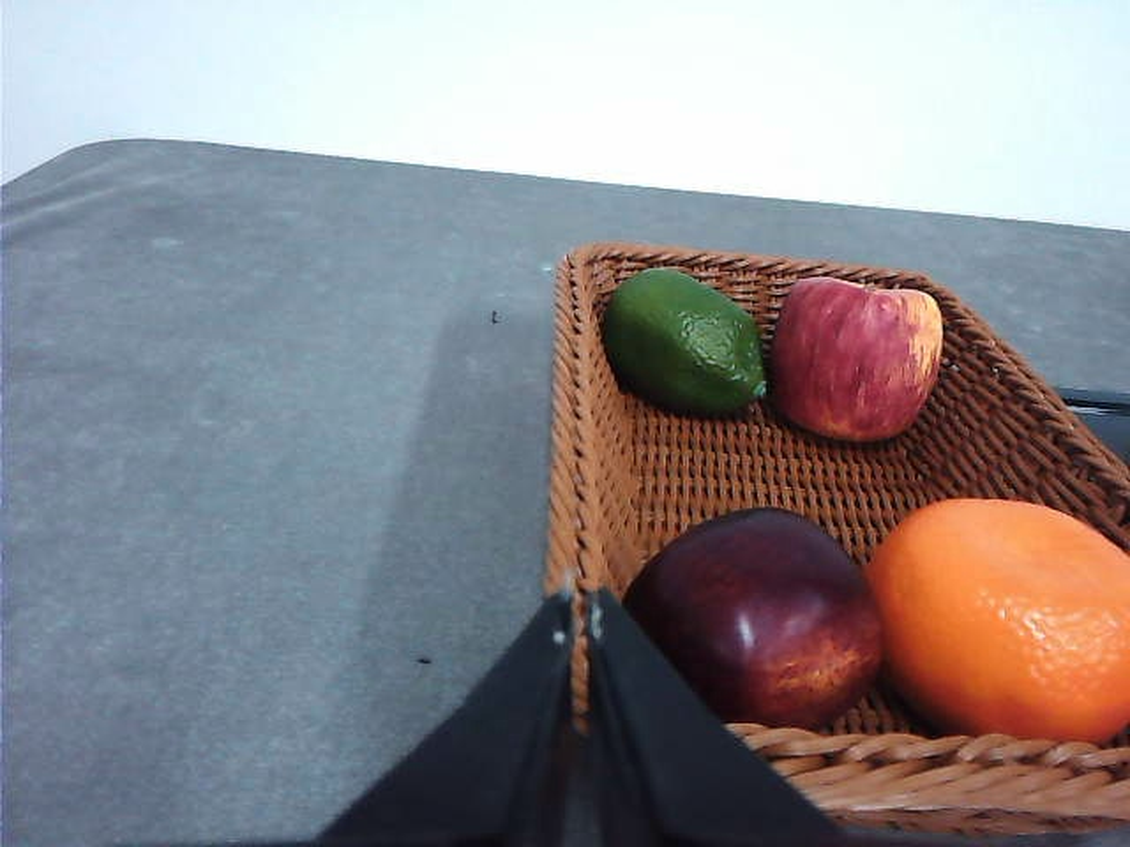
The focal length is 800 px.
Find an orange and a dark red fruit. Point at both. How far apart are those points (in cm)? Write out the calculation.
Orange: pixel (998, 618), depth ≈ 20.6 cm
Dark red fruit: pixel (760, 611), depth ≈ 19.8 cm
Difference across the image ≈ 6.3 cm
Depth difference = 20.6 − 19.8 = 0.8 cm
Straight-line distance = √(difference across the image² + depth difference²) = √(6.3² + 0.8²) = 6.4 cm
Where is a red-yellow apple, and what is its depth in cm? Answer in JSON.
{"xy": [857, 353], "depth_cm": 32.9}
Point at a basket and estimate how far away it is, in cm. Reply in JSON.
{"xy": [583, 406], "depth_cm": 27.1}
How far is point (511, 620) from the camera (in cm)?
27.6
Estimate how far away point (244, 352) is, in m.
0.401
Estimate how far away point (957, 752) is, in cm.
17.0
